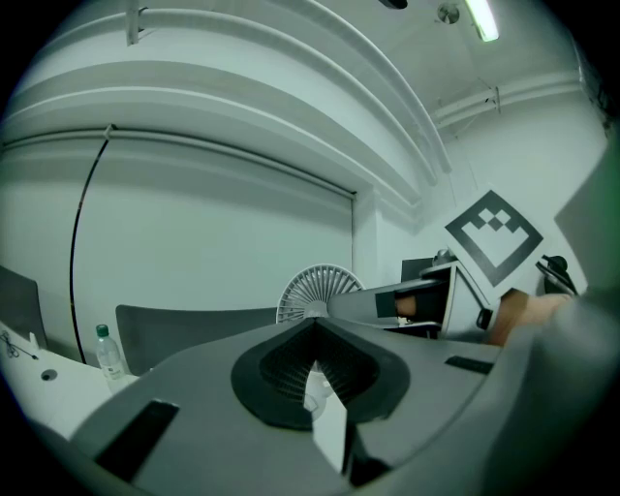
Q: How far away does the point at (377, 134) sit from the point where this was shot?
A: Approximately 106.2 centimetres.
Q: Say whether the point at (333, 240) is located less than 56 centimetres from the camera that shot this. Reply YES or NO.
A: NO.
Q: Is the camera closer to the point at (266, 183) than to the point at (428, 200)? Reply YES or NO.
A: YES.
